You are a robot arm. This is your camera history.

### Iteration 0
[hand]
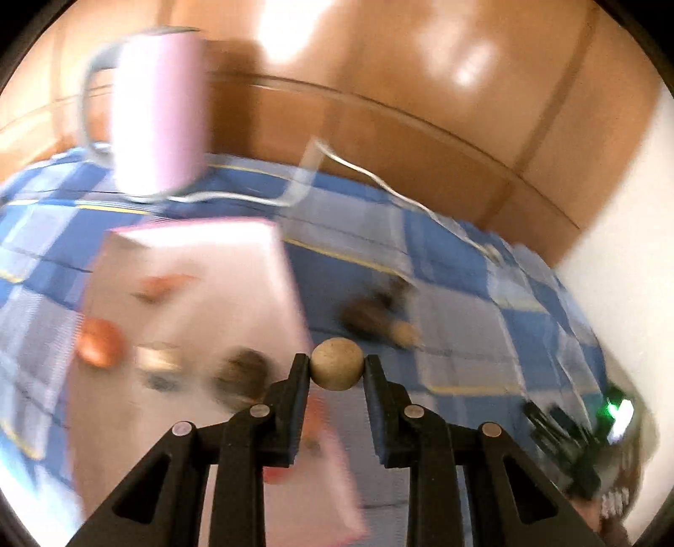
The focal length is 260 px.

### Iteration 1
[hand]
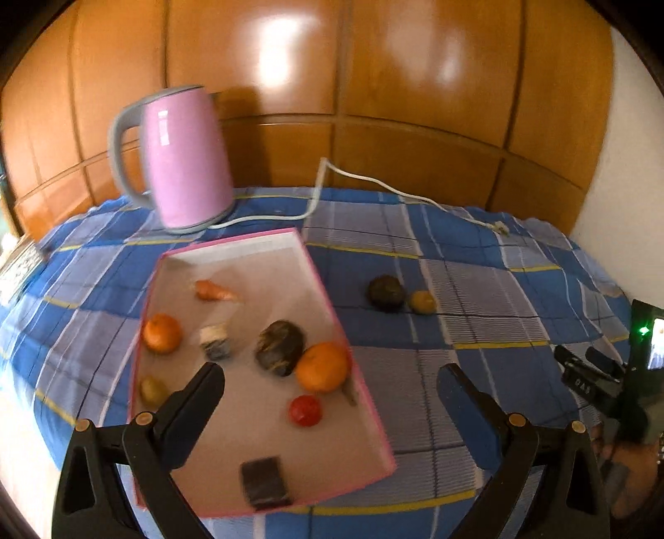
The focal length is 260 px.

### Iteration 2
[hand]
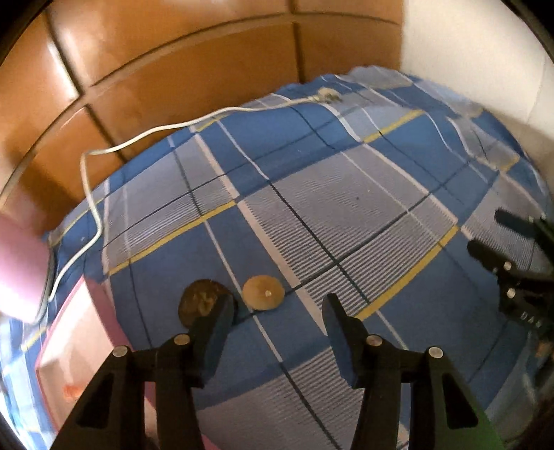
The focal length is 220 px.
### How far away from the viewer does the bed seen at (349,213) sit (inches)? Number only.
7.5

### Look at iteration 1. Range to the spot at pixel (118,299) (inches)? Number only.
10.2

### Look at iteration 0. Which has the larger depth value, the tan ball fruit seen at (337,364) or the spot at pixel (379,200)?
spot at pixel (379,200)

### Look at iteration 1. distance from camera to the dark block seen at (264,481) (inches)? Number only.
4.5

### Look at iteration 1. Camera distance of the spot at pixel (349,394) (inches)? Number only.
7.6

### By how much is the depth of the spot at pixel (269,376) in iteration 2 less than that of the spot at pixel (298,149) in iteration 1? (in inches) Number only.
13.4

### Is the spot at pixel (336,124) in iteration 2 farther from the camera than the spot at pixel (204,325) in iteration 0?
yes

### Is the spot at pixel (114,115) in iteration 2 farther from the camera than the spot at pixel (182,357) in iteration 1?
yes

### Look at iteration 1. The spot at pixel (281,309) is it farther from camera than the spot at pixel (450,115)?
no

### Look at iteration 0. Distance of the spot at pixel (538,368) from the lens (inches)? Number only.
11.8

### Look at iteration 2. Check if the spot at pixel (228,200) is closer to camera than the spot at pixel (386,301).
no

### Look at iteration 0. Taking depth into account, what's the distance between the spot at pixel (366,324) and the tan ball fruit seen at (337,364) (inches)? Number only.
5.1

